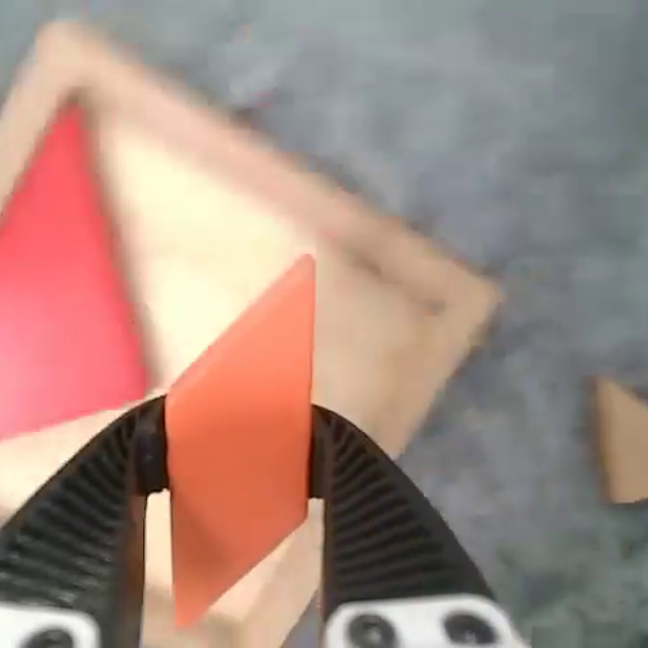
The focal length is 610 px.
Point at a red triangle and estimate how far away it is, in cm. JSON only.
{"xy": [34, 309], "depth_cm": 15.2}
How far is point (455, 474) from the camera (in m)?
0.165
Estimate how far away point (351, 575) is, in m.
0.082
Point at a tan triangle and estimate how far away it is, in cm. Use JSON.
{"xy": [635, 440], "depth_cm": 15.6}
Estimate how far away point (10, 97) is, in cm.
14.7
